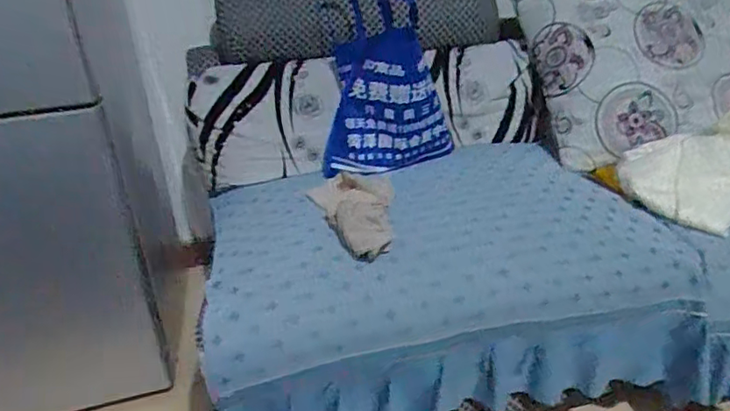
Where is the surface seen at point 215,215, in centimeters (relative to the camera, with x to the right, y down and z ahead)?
(-35.2, 2.2, 138.8)

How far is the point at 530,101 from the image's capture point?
1.49 metres

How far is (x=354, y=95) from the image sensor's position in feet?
4.05

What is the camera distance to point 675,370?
1078mm

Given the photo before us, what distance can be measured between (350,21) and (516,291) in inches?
32.45

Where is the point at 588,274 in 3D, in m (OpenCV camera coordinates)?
(0.403, 0.125, 1.013)

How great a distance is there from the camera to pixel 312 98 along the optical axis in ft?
4.78

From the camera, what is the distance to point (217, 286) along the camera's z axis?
1.05 m

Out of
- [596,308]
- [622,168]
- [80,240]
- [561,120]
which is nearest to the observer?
[596,308]

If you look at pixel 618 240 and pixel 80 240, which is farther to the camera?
pixel 80 240

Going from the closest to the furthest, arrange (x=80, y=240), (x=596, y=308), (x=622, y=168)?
(x=596, y=308) → (x=622, y=168) → (x=80, y=240)

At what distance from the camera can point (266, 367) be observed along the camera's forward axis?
954mm

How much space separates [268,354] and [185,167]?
3.479 ft

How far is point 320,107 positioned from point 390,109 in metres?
0.29

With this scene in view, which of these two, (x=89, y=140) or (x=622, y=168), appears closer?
(x=622, y=168)

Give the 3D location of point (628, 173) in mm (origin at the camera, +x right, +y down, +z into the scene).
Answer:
(577, -69, 1216)

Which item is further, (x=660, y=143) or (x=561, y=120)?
(x=561, y=120)

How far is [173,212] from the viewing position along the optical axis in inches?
81.17

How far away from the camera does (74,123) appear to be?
1.44 m

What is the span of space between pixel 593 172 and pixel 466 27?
53.0 cm

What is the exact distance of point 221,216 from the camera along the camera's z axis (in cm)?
134.7

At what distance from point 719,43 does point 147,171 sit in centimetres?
173.6

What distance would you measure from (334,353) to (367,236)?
208mm
